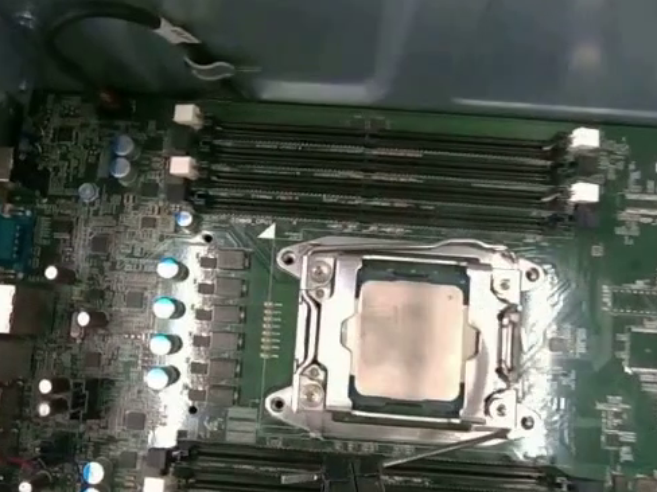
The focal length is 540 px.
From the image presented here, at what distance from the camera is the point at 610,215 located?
0.692 ft

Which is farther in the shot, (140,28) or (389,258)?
(389,258)

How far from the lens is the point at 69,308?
0.203 metres

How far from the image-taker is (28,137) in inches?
8.31

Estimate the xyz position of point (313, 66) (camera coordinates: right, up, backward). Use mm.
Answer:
(-6, 66, -199)

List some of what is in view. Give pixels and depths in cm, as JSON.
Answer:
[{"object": "green motherboard", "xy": [644, 336], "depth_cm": 20.4}, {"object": "thin metal lever", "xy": [466, 442], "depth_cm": 19.5}, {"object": "cpu cover", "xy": [504, 291], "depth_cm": 20.0}]

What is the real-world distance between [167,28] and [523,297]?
15.8 cm

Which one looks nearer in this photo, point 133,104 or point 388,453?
point 388,453

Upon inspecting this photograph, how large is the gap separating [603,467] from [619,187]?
10.8cm

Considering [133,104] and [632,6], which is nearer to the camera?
[632,6]

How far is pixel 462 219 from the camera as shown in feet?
0.683

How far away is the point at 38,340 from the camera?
0.201 m

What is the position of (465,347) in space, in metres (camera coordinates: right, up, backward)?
(0.050, -0.038, -0.196)

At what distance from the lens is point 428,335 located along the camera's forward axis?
0.640ft

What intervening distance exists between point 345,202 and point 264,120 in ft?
0.153

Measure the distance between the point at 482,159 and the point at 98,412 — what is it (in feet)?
0.580

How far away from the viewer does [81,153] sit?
0.700 feet

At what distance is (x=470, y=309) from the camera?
0.649 feet
